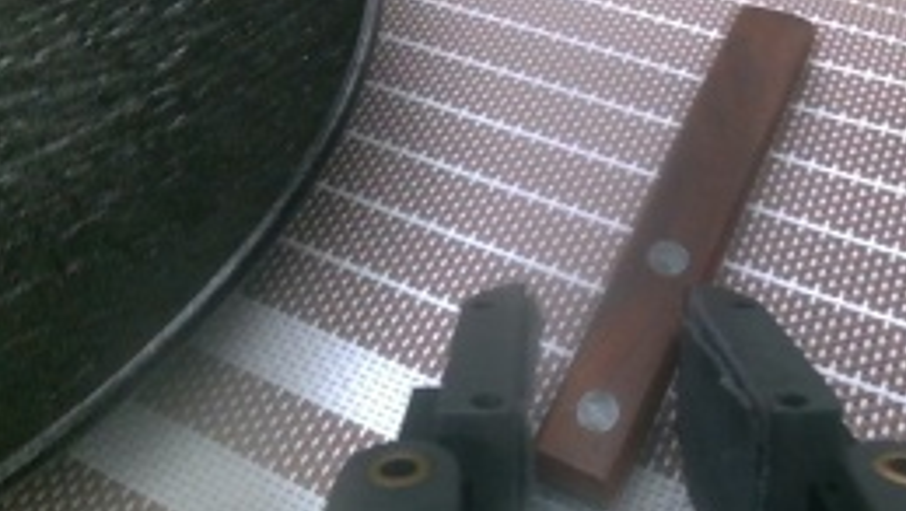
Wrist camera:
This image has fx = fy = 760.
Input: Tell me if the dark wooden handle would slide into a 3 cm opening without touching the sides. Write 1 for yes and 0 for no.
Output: 1
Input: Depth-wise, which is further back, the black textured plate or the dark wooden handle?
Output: black textured plate
